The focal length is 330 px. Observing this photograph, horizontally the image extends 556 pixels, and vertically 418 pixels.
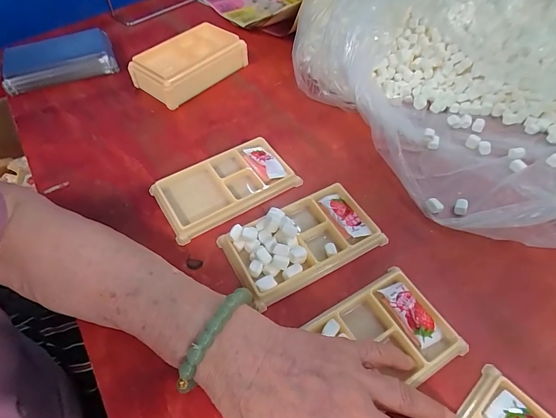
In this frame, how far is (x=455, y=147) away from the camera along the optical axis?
14.84 inches

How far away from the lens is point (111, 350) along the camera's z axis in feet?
0.839

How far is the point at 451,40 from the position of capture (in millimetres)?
433

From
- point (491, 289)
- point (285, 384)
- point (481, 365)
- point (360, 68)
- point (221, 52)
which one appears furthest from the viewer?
point (221, 52)

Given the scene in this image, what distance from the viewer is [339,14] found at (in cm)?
38.6

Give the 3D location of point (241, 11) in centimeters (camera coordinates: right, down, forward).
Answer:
(-6.3, -34.2, 57.9)

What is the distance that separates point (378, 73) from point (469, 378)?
364 mm

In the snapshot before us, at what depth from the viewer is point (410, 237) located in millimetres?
318

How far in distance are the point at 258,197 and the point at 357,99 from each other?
0.161m

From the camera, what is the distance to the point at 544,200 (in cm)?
30.1

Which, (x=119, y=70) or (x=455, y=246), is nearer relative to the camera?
(x=455, y=246)

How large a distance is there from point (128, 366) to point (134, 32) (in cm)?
49.5

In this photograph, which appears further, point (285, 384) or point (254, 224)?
point (254, 224)

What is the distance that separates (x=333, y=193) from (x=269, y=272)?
10.8 centimetres

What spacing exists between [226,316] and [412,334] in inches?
5.70

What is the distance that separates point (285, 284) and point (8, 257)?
0.679 ft

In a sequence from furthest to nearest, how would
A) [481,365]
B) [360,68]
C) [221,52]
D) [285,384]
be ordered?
[221,52]
[360,68]
[481,365]
[285,384]

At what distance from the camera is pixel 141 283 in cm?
22.1

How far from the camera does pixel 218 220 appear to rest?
32.1cm

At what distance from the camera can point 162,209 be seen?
33.3 centimetres

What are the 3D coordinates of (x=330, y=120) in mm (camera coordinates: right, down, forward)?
(65, -110, 417)

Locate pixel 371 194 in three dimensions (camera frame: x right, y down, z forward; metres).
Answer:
(0.095, -0.014, 0.341)
